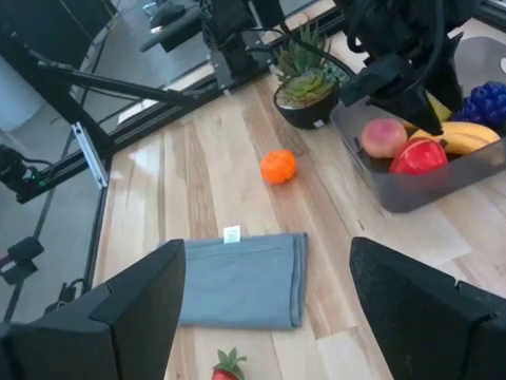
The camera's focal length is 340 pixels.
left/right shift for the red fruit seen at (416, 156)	7.1 inches right
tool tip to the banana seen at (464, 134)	14.4 inches
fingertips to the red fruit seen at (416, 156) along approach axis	10.2 inches
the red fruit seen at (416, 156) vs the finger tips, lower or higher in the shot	higher
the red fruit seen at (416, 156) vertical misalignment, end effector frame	1.5 inches down
